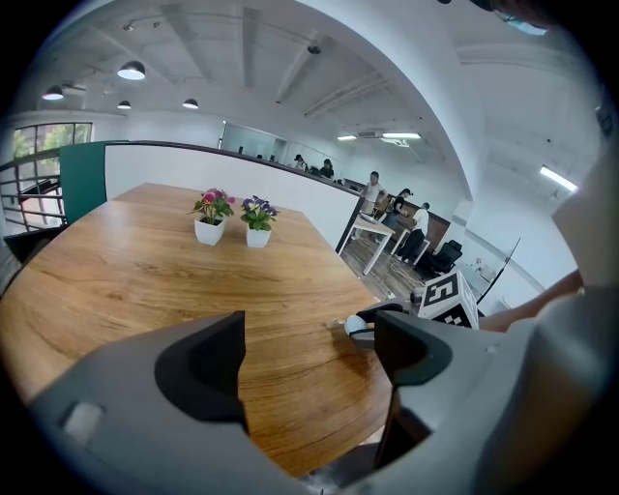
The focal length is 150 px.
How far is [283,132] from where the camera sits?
455.6cm

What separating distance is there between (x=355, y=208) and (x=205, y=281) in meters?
1.09

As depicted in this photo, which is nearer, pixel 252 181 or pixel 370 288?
pixel 252 181

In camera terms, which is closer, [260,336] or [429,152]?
[260,336]

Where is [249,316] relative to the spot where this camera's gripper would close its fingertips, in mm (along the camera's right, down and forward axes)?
(-121, 79, 126)

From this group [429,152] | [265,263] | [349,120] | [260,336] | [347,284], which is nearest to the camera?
[260,336]

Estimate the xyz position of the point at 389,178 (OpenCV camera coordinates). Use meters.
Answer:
(2.603, -2.184, 4.316)

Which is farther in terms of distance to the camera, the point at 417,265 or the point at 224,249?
the point at 417,265

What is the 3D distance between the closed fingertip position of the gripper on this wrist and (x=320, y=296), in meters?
0.26

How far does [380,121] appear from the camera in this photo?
319.3 centimetres

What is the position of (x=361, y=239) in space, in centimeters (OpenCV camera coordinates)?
(121.7, -10.1, 346.4)

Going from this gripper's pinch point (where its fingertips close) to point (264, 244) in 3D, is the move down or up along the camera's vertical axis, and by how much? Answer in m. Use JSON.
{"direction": "up", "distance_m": 0.051}

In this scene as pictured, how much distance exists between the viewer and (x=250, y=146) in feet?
14.92

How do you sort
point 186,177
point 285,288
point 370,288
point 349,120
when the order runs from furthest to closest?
point 349,120
point 370,288
point 186,177
point 285,288

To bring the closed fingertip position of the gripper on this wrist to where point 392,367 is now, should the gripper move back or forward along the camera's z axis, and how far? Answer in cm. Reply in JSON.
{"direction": "back", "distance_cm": 4.1}

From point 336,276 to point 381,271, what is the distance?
2.18 meters

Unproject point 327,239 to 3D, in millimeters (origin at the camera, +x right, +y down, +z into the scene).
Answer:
(130, -34, 1189)

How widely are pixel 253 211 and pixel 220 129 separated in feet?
19.43

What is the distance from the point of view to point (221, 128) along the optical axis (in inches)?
147.01

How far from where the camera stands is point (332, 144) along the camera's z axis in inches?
208.26

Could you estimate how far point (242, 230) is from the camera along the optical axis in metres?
0.48

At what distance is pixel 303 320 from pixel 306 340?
0.04 metres

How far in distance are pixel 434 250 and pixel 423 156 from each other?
281.6 centimetres

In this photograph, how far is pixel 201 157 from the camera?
579mm

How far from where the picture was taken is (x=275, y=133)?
448.9cm

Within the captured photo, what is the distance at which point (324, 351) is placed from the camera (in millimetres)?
226

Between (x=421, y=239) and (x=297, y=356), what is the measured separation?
11.999ft
